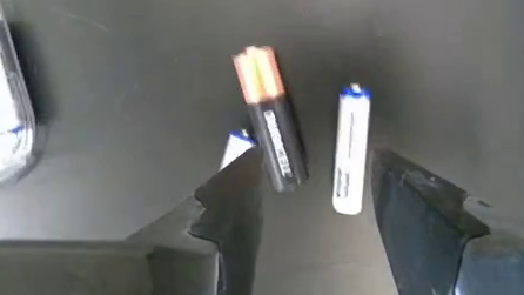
Q1. How wide is the white blue-tipped battery at [351, 166], so I know how far to open the claw? Measure in centimetres.
A1. 1.0 cm.

Q2. From the image, estimate how long the white blue-tipped battery at [351, 166] really is. Measure in centimetres.
A2. 4.6 cm.

Q3. Tell me the distance from the camera to the dark copper-ended battery at [271, 135]. Measure in centimetres.
A3. 13.2 cm.

Q4. depth from camera for the white blue-tipped battery at [351, 166]
Measure in centimetres.
A4. 13.0 cm.

